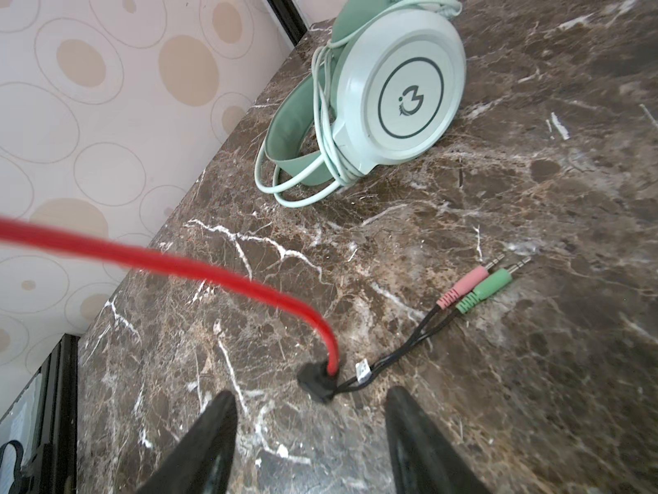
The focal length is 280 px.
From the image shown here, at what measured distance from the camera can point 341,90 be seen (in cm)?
20.5

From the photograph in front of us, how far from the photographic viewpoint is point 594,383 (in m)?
0.14

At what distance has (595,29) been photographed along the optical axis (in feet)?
0.71

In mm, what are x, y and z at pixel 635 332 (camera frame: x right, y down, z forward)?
(142, 37, 138)

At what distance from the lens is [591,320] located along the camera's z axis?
147 mm

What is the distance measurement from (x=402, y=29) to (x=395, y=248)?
13.9 cm

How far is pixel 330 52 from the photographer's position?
0.27 metres

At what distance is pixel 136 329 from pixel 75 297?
0.799 feet

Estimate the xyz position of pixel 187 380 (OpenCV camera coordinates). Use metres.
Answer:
(-0.145, 0.128, 0.276)

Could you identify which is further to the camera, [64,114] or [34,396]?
[34,396]

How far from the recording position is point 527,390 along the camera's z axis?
0.482 ft

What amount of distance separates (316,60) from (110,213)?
46.0cm

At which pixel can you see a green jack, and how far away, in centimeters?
[491, 286], 17.2 centimeters

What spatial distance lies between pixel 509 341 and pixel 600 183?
0.338ft

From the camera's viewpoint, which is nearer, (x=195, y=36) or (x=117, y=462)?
(x=117, y=462)

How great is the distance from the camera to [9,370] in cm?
46.9

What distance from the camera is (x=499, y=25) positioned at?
0.27 meters

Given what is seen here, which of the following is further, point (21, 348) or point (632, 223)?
point (21, 348)

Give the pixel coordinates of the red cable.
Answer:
(157,265)
